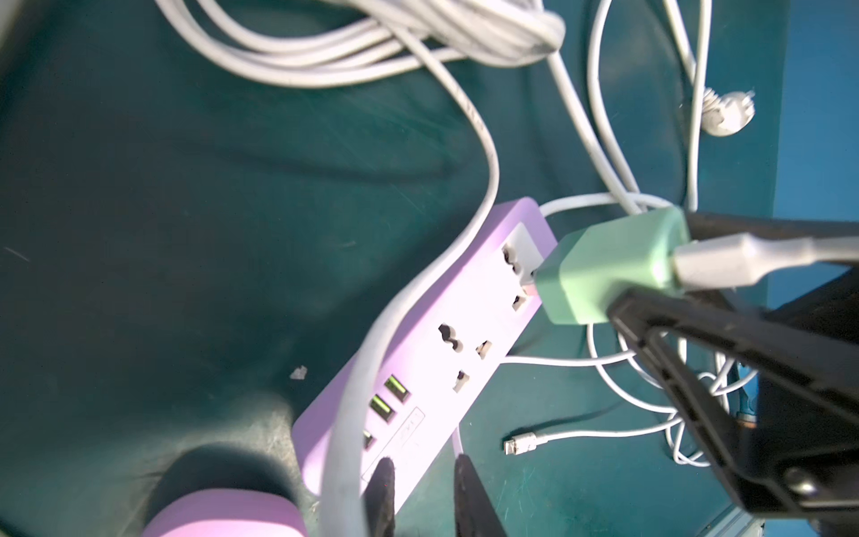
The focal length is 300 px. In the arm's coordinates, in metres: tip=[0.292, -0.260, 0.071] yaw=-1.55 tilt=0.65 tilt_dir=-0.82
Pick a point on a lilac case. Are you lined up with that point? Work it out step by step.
Lilac case: pixel (223, 516)
Where the gripper would land if lowered vertically: (389, 425)
Gap right in the picture ≈ -0.058 m
Gap up in the picture ≈ -0.026 m
Picture right, in the arm's axes = (cos(yaw), sin(yaw)) = (cos(-1.55), sin(-1.55)) = (0.021, -1.000)
Picture up, in the arm's axes = (-sin(yaw), cos(yaw)) = (1.000, 0.021)
Move = gap right × picture right + gap up × picture up = -0.058 × (0.021, -1.000) + (-0.026) × (1.000, 0.021) = (-0.027, 0.057) m
New position = tip + move = (0.292, -0.260) + (-0.027, 0.057) = (0.265, -0.203) m
Distance to move = √((-0.027)² + 0.057²) = 0.063 m
Lined up (within 0.02 m)? 0.063 ≥ 0.02, so no
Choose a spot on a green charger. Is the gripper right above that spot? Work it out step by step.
Green charger: pixel (609, 265)
Where the gripper would land if lowered vertically: (389, 425)
Gap right in the picture ≈ 0.063 m
Gap up in the picture ≈ 0.058 m
Picture right, in the arm's axes = (cos(yaw), sin(yaw)) = (cos(-1.55), sin(-1.55)) = (0.021, -1.000)
Picture up, in the arm's axes = (-sin(yaw), cos(yaw)) = (1.000, 0.021)
Move = gap right × picture right + gap up × picture up = 0.063 × (0.021, -1.000) + 0.058 × (1.000, 0.021) = (0.059, -0.062) m
New position = tip + move = (0.292, -0.260) + (0.059, -0.062) = (0.351, -0.322) m
Distance to move = √(0.059² + (-0.062)²) = 0.086 m
Lined up (within 0.02 m)? 0.086 ≥ 0.02, so no
